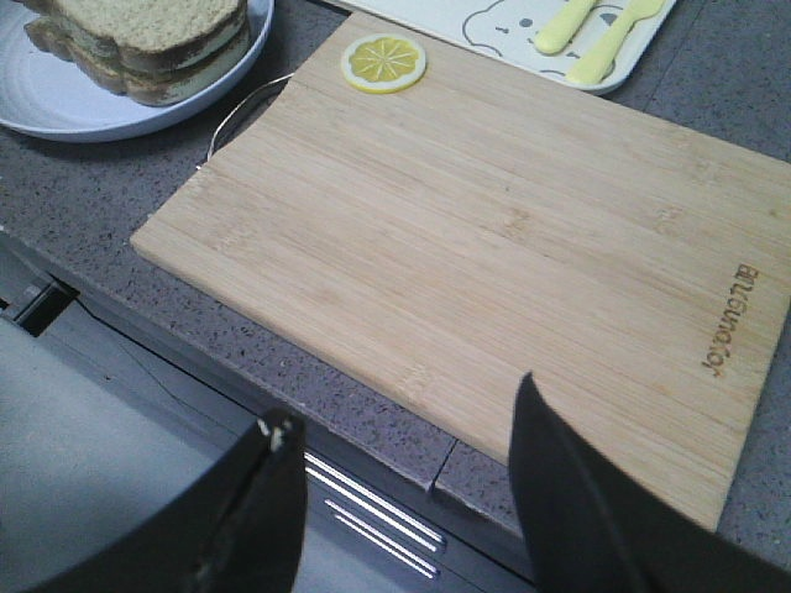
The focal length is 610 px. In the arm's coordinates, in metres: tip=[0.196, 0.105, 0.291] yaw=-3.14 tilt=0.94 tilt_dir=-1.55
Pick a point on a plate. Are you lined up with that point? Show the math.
Plate: at (51, 101)
Where the gripper would land if lowered vertically: (419, 579)
Error right in the picture ≈ -0.246 m
Error up in the picture ≈ 0.307 m
Picture right, in the arm's axes = (cos(yaw), sin(yaw)) = (cos(-3.14), sin(-3.14)) = (-1.000, -0.002)
Picture up, in the arm's axes = (-sin(yaw), cos(yaw)) = (0.002, -1.000)
Move = error right × picture right + error up × picture up = -0.246 × (-1.000, -0.002) + 0.307 × (0.002, -1.000) = (0.247, -0.307) m
New position = tip + move = (0.196, 0.105) + (0.247, -0.307) = (0.443, -0.202) m
Length of the move = √(0.247² + (-0.307)²) = 0.394 m
Lined up (within 0.02 m)? 0.394 ≥ 0.02, so no
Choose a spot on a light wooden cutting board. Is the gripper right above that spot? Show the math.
Light wooden cutting board: at (471, 229)
Where the gripper would land if lowered vertically: (419, 579)
Error right in the picture ≈ 0.036 m
Error up in the picture ≈ 0.177 m
Picture right, in the arm's axes = (cos(yaw), sin(yaw)) = (cos(-3.14), sin(-3.14)) = (-1.000, -0.002)
Picture up, in the arm's axes = (-sin(yaw), cos(yaw)) = (0.002, -1.000)
Move = error right × picture right + error up × picture up = 0.036 × (-1.000, -0.002) + 0.177 × (0.002, -1.000) = (-0.036, -0.177) m
New position = tip + move = (0.196, 0.105) + (-0.036, -0.177) = (0.160, -0.072) m
Length of the move = √((-0.036)² + (-0.177)²) = 0.181 m
Lined up (within 0.02 m)? 0.181 ≥ 0.02, so no
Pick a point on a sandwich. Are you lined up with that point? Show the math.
Sandwich: at (157, 52)
Where the gripper would land if lowered vertically: (419, 579)
Error right in the picture ≈ -0.152 m
Error up in the picture ≈ 0.295 m
Picture right, in the arm's axes = (cos(yaw), sin(yaw)) = (cos(-3.14), sin(-3.14)) = (-1.000, -0.002)
Picture up, in the arm's axes = (-sin(yaw), cos(yaw)) = (0.002, -1.000)
Move = error right × picture right + error up × picture up = -0.152 × (-1.000, -0.002) + 0.295 × (0.002, -1.000) = (0.153, -0.295) m
New position = tip + move = (0.196, 0.105) + (0.153, -0.295) = (0.349, -0.190) m
Length of the move = √(0.153² + (-0.295)²) = 0.332 m
Lined up (within 0.02 m)? 0.332 ≥ 0.02, so no
